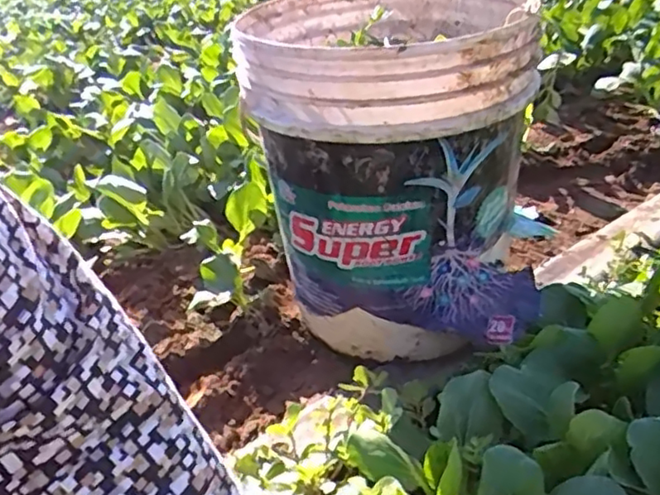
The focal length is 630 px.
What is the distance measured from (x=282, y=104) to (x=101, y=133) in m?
0.717

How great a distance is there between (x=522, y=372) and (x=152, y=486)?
1.161 feet

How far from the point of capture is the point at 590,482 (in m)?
0.417

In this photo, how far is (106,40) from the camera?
2361 mm

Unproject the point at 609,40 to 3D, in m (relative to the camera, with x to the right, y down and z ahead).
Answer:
(0.584, -0.433, 1.285)

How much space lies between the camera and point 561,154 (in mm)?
1098

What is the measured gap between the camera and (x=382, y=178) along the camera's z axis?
583 millimetres

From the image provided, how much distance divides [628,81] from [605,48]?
0.192 metres

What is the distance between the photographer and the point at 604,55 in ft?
4.447

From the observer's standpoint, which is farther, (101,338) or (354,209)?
(354,209)

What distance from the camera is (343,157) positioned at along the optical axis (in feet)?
1.919

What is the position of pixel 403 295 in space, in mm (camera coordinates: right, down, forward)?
(79, 51, 674)

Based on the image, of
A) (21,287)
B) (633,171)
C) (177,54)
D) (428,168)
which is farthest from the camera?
(177,54)

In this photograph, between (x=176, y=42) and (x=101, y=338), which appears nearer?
(x=101, y=338)

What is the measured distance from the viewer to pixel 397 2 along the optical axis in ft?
2.512

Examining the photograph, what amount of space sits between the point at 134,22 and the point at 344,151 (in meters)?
2.055

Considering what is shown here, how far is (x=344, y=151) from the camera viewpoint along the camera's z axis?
579mm

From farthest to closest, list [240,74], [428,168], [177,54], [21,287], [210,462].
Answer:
[177,54] > [240,74] > [428,168] > [210,462] > [21,287]

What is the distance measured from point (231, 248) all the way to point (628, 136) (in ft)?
2.419

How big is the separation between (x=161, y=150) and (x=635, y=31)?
99.9 centimetres

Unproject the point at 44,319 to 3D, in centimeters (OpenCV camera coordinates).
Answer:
(-10.7, 2.7, 24.2)

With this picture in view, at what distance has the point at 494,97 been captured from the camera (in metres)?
0.570
